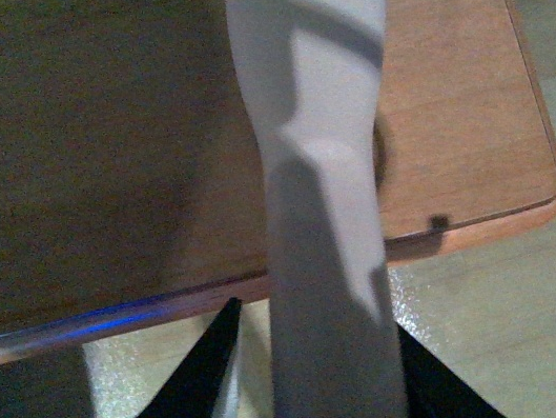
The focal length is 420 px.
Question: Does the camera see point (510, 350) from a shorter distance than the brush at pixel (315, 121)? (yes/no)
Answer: No.

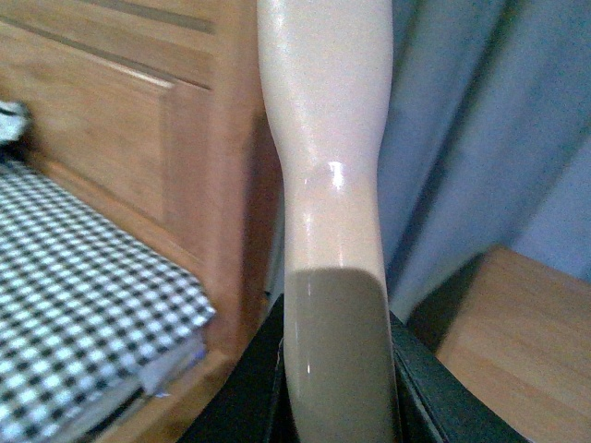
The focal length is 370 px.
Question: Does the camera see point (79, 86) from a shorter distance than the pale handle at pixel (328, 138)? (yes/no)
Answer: No.

